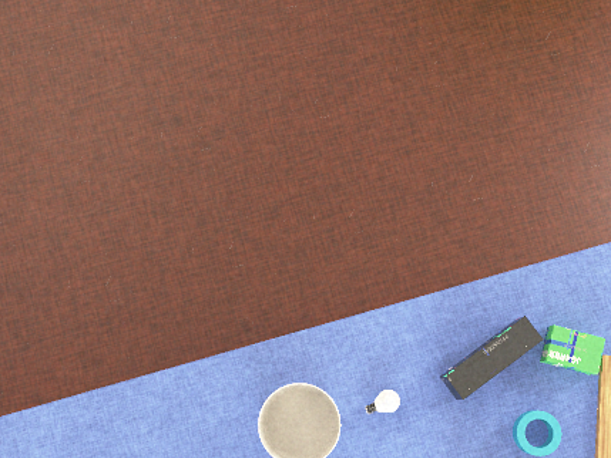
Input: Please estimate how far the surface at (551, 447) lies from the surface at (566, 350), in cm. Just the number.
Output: 10.9
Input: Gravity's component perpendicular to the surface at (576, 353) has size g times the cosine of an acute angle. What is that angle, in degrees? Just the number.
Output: 0
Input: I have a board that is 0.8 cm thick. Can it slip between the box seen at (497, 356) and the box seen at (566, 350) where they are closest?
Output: Yes
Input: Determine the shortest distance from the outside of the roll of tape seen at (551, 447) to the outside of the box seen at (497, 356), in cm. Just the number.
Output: 5.6
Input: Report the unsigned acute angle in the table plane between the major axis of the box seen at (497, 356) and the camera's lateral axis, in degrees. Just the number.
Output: 36
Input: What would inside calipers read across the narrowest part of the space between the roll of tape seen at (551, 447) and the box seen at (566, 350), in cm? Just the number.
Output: 5.5
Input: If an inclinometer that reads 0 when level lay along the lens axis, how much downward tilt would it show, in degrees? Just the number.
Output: 78
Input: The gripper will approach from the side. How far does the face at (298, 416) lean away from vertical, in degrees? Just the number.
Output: 90
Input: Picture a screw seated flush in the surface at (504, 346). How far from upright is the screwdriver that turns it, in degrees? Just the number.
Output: 0
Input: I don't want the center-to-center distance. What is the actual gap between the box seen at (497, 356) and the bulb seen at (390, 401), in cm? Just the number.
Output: 5.3
